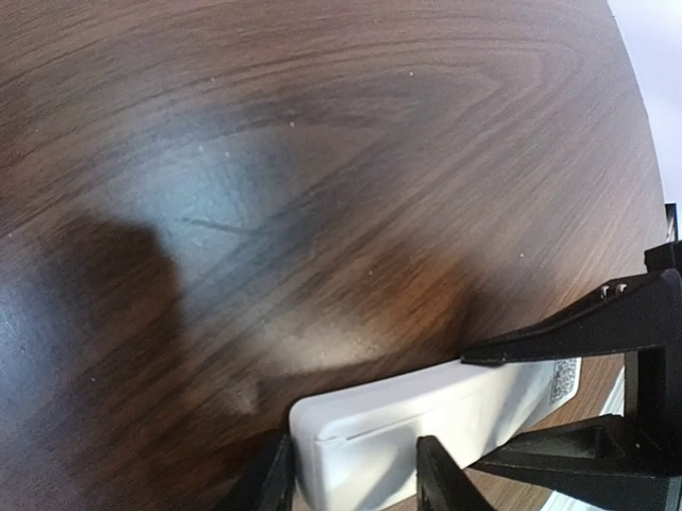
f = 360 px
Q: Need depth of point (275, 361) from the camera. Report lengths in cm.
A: 9.4 cm.
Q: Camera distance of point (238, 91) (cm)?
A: 8.6 cm.
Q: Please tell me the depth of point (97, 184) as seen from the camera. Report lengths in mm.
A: 69 mm.
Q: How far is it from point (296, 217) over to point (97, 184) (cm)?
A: 5.3 cm.
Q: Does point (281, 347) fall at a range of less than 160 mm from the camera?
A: Yes.
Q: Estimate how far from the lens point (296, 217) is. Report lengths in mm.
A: 96 mm.
